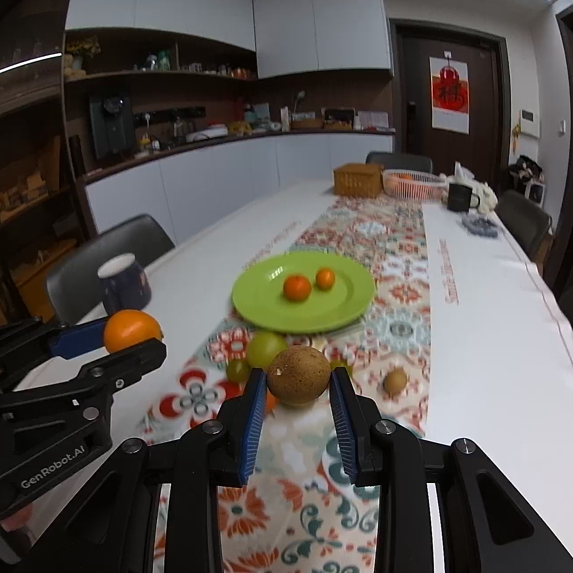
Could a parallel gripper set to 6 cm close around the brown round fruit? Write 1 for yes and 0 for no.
1

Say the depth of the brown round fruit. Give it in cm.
11.1 cm

